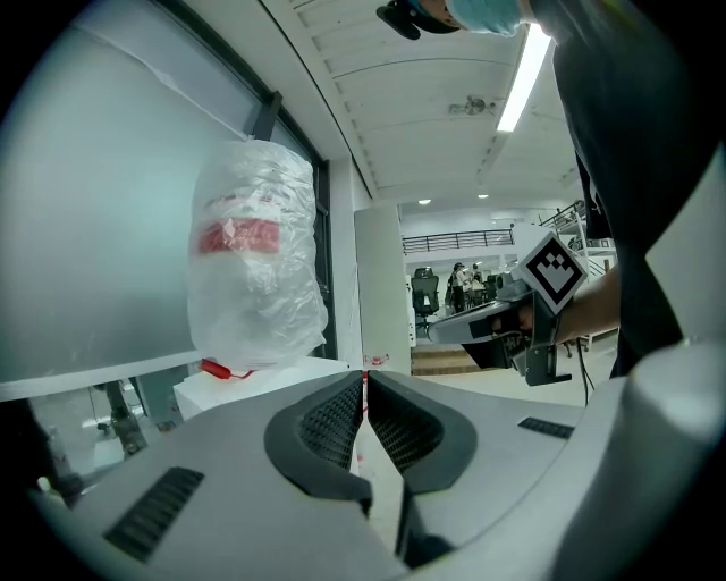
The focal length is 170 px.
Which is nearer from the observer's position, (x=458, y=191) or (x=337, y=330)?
(x=337, y=330)

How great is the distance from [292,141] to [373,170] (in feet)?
5.77

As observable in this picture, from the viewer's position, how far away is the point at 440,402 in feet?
0.22

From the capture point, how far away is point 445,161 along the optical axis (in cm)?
242.2

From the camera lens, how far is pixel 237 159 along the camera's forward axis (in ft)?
0.78

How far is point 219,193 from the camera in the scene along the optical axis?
0.739 ft

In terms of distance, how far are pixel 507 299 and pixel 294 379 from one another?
1.204 ft

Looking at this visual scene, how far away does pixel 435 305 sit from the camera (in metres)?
3.38

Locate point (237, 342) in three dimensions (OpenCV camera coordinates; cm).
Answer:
(-20.4, 8.7, 23.8)

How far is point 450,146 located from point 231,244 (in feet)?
10.66

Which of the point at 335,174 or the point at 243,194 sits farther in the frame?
the point at 335,174

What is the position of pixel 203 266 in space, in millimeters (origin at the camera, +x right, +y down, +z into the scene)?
(-250, -37, 212)

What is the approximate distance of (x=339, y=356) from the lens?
1.68m

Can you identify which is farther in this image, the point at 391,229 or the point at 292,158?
the point at 391,229

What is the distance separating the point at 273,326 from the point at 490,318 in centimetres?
28.9

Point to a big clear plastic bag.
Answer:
(255, 262)

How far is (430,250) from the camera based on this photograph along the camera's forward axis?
5.57 metres

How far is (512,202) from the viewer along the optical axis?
339.9cm
